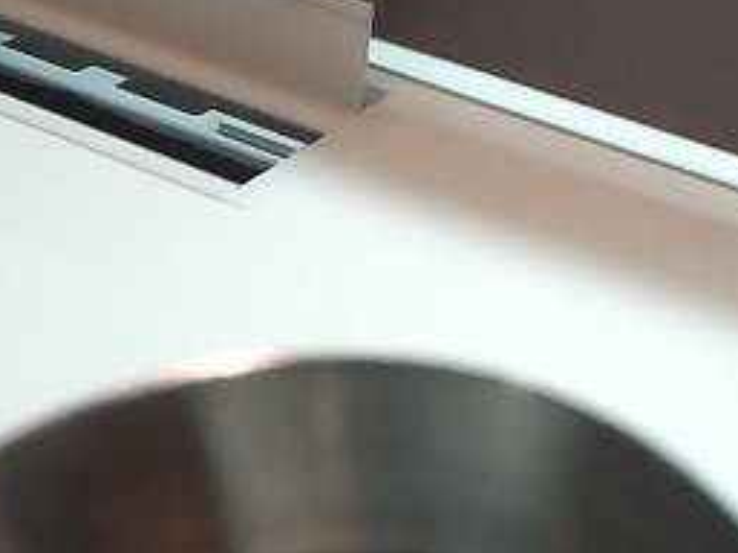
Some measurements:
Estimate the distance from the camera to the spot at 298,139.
Around 61.7 cm.
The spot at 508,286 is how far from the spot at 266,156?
roughly 14.0 cm
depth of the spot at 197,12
It's roughly 66.9 cm from the lens.
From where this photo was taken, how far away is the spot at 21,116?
Around 62.3 cm.
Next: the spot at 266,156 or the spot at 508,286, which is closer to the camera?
That would be the spot at 508,286.
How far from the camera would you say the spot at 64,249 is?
I'd estimate 53.2 cm.
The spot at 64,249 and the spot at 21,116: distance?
approx 11.6 cm
